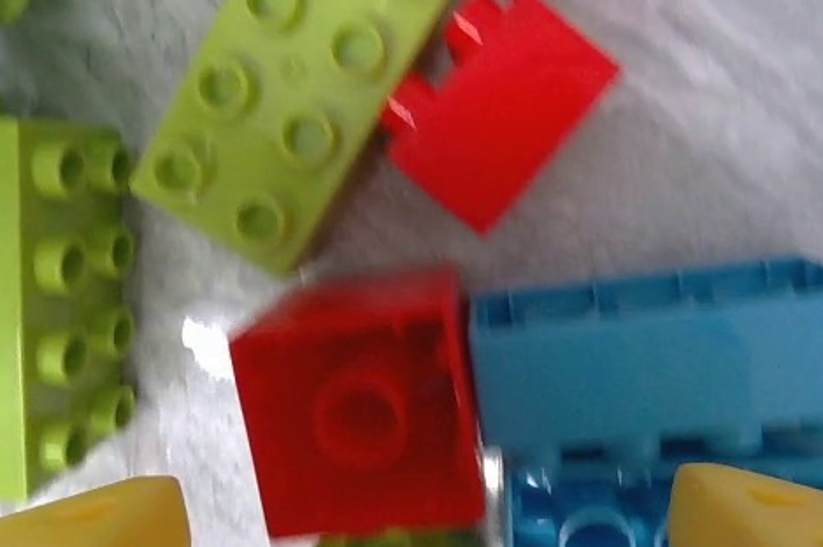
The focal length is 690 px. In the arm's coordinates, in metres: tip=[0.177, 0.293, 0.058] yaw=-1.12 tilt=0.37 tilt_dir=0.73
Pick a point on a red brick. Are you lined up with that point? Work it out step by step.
Red brick: pixel (365, 404)
Spot straight below the gripper: (429, 495)
Error right in the image: about -0.010 m
Error up in the image: about 0.012 m
Image right, in the arm's axes = (cos(yaw), sin(yaw)) = (cos(-1.12), sin(-1.12)) = (0.436, -0.900)
Image up, in the arm's axes = (-sin(yaw), cos(yaw)) = (0.900, 0.436)
Move = error right * image right + error up * image up = -0.010 * (0.436, -0.900) + 0.012 * (0.900, 0.436) = (0.006, 0.014) m
Goal = tip + move = (0.177, 0.293) + (0.006, 0.014) = (0.183, 0.307) m
Length of the move = sqrt(0.006^2 + 0.014^2) = 0.015 m
Lined up (within 0.02 m)? 0.015 < 0.02, so yes
